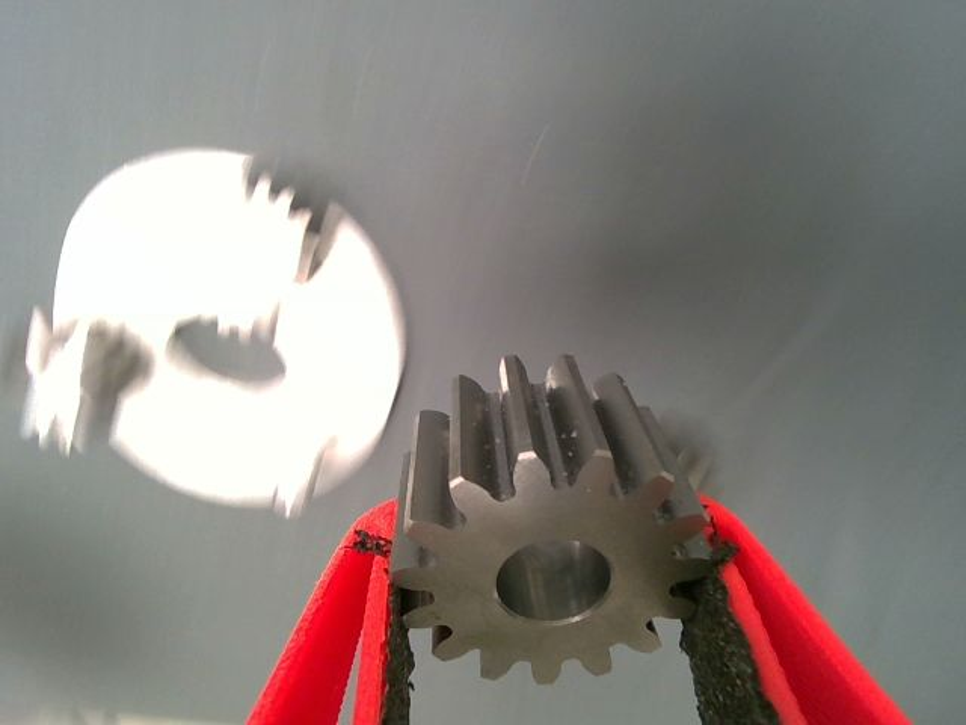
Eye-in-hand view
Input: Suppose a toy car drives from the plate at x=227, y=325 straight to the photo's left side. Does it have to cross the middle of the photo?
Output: no
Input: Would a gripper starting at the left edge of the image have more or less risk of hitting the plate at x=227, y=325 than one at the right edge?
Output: more
